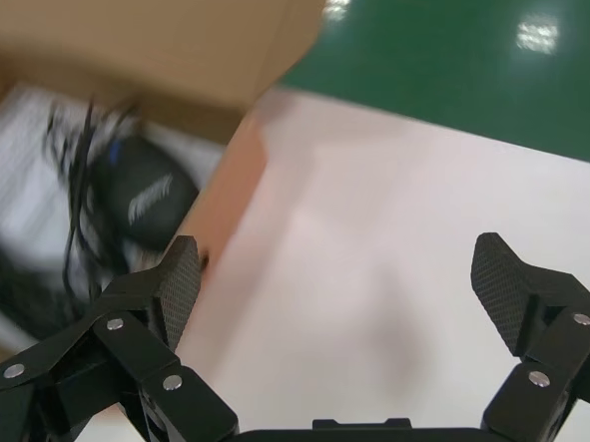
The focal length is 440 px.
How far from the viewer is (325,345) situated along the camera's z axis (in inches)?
12.16

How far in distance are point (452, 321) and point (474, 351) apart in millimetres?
24

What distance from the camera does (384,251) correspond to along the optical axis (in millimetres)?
322

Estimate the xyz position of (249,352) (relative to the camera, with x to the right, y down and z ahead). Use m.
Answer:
(-0.033, 0.096, 0.318)

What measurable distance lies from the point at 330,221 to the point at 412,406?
0.469 ft

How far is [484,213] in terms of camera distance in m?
0.315

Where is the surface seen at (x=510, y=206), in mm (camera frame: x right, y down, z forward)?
(158, -11, 313)

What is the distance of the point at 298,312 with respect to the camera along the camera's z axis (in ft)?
1.051

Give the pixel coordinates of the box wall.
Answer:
[231, 188]

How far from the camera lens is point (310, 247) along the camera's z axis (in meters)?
0.335

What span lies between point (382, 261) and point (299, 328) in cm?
7.8

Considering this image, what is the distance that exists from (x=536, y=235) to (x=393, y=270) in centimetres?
10.4

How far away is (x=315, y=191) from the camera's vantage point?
349 mm

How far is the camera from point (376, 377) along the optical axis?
0.296 meters

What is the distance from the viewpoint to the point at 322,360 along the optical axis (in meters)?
0.306
